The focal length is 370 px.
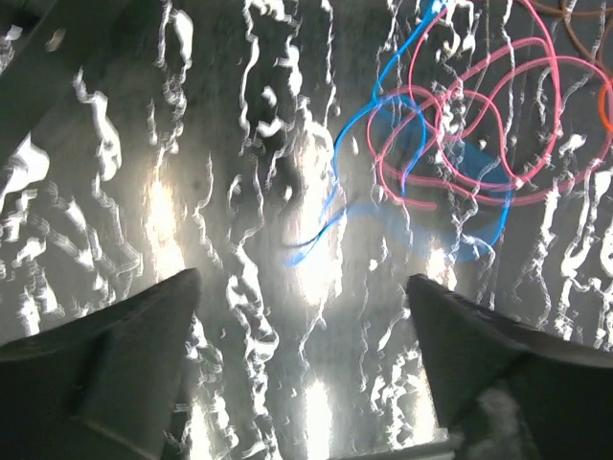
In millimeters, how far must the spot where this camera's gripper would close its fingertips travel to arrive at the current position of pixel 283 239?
135

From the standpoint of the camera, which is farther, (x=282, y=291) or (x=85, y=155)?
(x=282, y=291)

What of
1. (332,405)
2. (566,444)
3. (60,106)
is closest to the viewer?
(566,444)

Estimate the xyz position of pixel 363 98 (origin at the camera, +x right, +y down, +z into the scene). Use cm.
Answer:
(3.9, -9.5, 26.2)

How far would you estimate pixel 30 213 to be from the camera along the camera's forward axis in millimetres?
248

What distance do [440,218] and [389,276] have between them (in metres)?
0.062

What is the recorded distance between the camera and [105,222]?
258 mm

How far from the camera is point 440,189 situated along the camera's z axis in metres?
0.292

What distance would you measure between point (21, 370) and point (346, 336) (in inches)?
11.00

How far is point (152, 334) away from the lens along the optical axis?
10.4cm

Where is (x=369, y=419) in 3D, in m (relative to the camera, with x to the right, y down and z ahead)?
(0.057, 0.174, 0.347)

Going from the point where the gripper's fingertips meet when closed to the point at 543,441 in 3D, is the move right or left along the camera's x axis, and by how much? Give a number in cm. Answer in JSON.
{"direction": "right", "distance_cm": 4.6}

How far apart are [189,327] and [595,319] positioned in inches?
15.47

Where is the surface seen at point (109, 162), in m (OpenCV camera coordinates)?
(-0.132, -0.047, 0.247)

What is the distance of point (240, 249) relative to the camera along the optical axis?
0.279 meters

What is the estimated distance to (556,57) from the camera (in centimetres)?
27.7

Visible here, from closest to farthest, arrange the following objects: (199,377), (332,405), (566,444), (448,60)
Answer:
(566,444)
(448,60)
(199,377)
(332,405)

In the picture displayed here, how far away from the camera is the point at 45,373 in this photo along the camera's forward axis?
0.200 ft

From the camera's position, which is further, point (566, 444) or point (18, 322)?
point (18, 322)

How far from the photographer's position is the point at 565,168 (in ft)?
1.000

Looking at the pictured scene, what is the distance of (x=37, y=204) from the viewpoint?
0.811 ft

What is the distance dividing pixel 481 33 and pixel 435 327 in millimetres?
239

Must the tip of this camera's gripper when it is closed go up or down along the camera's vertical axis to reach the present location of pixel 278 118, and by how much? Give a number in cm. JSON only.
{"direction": "up", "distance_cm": 9.9}

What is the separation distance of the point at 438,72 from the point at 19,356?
28.3 cm

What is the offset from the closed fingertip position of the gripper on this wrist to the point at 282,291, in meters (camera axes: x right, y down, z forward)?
(-0.018, 0.027, 0.145)

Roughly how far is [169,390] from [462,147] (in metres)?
0.260

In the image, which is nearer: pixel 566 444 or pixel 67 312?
pixel 566 444
